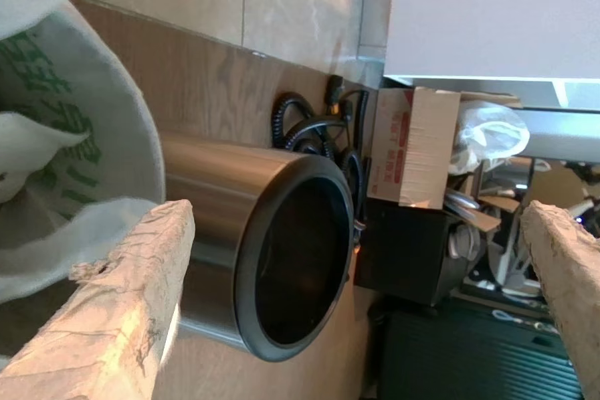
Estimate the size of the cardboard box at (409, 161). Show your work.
Real size ~ 30.2 cm
Endpoints: (403, 205), (420, 87)
Size in the image = sqrt((420 - 403)**2 + (205 - 87)**2) = 119 px
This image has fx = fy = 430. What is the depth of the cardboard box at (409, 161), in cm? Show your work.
Depth = focal length * real size / size in the image = 430 * 30.2 / 119 = 109.1 cm
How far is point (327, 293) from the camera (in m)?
0.512
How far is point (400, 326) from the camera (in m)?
1.451
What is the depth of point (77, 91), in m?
0.248
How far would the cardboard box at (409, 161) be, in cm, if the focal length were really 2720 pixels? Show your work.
Depth = focal length * real size / size in the image = 2720 * 30.2 / 119 = 690.3 cm
